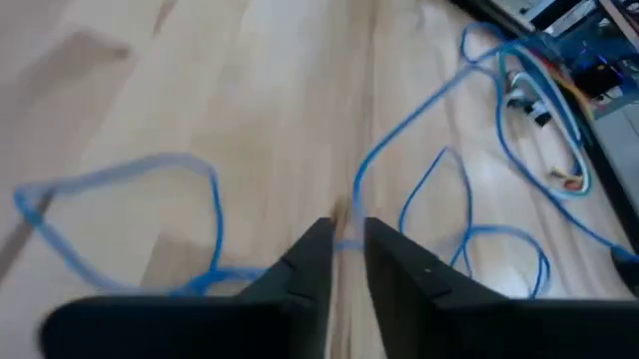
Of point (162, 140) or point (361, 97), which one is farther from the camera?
point (361, 97)

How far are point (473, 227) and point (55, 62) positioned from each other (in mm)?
305

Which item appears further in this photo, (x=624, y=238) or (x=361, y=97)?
(x=624, y=238)

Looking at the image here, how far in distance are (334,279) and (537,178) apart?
318 mm

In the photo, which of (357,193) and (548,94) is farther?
(548,94)

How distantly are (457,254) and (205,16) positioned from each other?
25.9 centimetres

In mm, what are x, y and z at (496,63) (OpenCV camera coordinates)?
(273, -173, 487)

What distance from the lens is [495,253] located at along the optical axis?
0.268 metres

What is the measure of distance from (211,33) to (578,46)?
3.608 meters

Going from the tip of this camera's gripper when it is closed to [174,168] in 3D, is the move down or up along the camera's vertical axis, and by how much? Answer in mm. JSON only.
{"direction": "up", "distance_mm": 23}

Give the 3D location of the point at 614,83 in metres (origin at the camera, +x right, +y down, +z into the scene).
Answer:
(2.416, -0.758, 2.593)

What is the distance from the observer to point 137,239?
14.4cm

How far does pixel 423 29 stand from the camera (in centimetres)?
41.6

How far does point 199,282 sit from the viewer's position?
14.8 cm

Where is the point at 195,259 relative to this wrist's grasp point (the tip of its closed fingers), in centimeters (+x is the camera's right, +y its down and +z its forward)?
(-6.9, 2.1, 4.3)

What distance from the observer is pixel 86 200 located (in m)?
0.142

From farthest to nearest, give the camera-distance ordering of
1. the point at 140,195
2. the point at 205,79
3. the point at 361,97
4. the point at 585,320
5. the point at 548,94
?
1. the point at 548,94
2. the point at 361,97
3. the point at 205,79
4. the point at 140,195
5. the point at 585,320

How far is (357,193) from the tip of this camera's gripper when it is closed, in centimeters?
11.6

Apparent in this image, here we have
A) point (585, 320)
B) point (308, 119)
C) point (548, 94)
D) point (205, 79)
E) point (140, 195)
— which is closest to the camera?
point (585, 320)

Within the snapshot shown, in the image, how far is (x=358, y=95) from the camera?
0.279m

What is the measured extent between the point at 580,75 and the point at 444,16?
304.2 centimetres

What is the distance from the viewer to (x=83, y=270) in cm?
12.9

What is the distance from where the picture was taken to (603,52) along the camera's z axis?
2646 mm

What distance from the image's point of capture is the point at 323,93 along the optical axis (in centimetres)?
25.8

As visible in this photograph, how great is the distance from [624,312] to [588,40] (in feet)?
12.359

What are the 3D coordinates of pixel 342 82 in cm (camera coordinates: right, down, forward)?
(2.1, -8.1, 27.7)

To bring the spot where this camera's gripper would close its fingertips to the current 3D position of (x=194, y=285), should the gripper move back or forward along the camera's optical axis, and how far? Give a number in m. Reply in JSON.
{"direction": "forward", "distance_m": 0.037}
